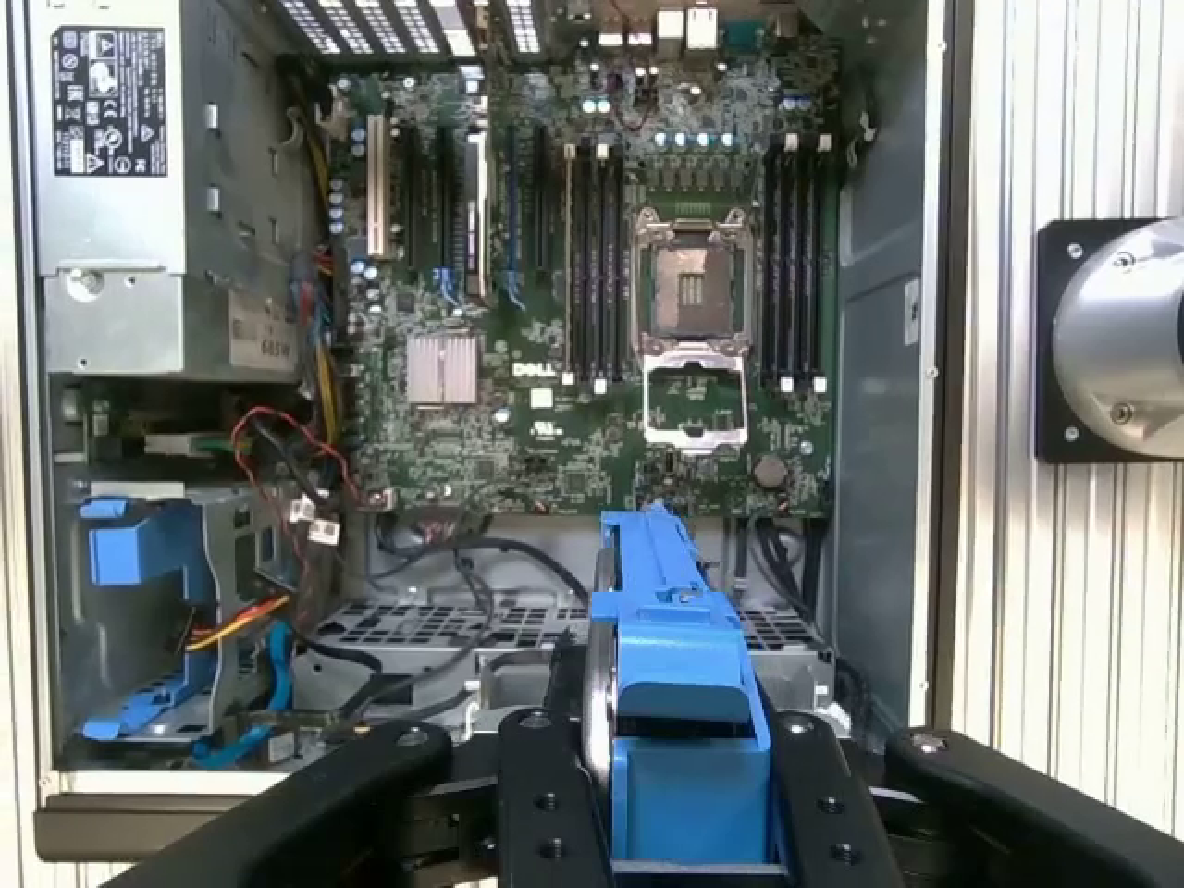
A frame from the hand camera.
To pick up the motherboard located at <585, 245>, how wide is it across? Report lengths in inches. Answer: 12.3
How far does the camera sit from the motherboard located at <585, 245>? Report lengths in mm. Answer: 457
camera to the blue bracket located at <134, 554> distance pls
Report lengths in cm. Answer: 33.6
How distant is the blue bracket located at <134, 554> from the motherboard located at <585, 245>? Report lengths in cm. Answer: 30.0
